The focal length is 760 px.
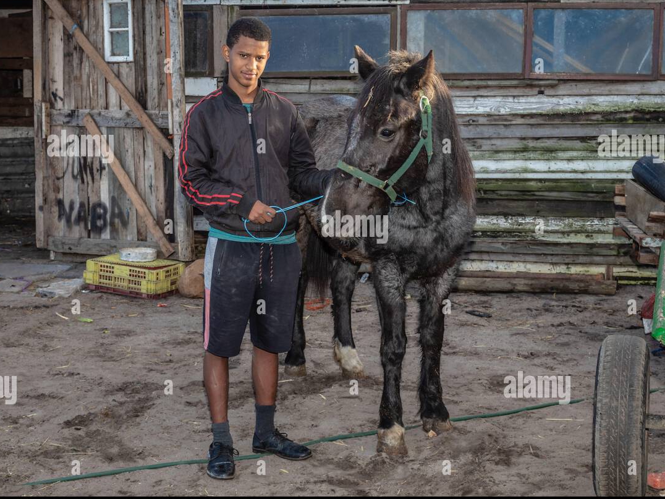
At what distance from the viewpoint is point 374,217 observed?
14.4ft

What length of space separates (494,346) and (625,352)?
3.29 m

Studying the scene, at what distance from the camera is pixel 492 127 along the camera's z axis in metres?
8.66

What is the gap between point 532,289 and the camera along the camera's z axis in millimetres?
8536

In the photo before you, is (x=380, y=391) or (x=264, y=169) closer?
(x=264, y=169)

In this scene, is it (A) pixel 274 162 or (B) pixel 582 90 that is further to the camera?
(B) pixel 582 90

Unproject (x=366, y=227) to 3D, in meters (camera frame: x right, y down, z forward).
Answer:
(0.20, -0.12, 4.36)

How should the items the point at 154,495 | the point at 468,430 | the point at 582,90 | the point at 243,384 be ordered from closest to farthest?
the point at 154,495, the point at 468,430, the point at 243,384, the point at 582,90

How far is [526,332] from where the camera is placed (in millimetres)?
7053

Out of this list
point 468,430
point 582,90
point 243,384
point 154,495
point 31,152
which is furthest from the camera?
point 31,152

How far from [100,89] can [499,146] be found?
195 inches

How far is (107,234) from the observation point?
31.9 feet

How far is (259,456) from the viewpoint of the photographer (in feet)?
14.3

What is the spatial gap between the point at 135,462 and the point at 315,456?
1023mm

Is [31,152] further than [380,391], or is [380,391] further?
[31,152]

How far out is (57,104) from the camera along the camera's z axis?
9.83 meters

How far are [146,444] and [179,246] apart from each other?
4728 mm

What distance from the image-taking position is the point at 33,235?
12074 mm

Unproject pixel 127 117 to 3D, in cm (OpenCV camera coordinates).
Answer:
(-249, -160, 937)

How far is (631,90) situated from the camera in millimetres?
8297

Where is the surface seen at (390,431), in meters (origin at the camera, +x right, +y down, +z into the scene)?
(0.34, 1.06, 4.42)

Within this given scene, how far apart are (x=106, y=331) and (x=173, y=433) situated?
2664mm

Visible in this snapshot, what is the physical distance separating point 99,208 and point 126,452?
581 cm
